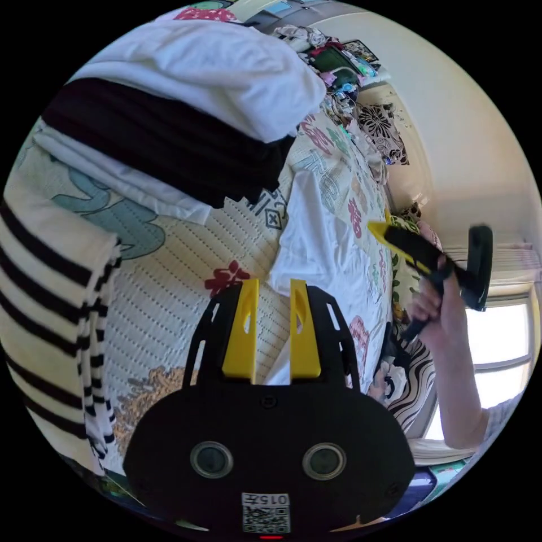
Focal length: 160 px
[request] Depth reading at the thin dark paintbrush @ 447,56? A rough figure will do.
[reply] No thin dark paintbrush visible
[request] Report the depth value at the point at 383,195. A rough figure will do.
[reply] 108 centimeters
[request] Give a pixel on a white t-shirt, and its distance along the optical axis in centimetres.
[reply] 327,248, 27 centimeters
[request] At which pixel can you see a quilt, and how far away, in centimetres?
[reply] 169,265, 13 centimeters
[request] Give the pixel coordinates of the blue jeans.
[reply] Blue jeans not visible
